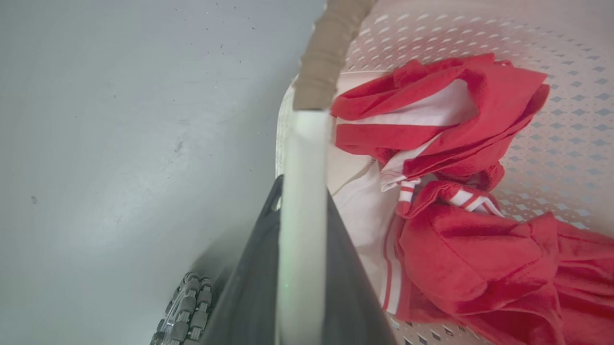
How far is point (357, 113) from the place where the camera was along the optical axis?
0.209m
